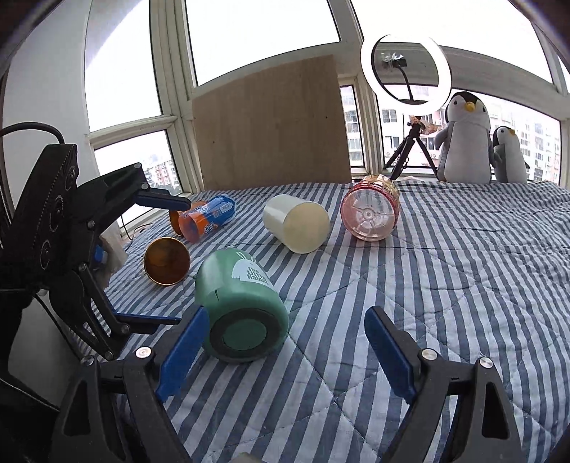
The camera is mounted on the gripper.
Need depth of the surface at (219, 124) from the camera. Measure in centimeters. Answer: Around 69.6 cm
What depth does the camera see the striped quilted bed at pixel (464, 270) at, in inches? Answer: Around 7.9 in
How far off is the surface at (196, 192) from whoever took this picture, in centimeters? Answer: Around 91.0 cm
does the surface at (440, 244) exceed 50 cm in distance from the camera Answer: No
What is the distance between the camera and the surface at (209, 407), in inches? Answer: Around 5.0 in
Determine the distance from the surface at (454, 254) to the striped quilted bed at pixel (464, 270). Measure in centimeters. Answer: Around 3.4 cm
